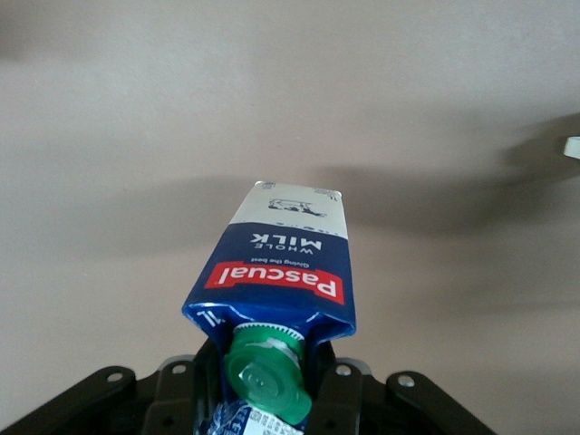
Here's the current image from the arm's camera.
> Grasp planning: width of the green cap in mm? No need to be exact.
29 mm
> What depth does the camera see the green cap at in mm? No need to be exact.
127 mm
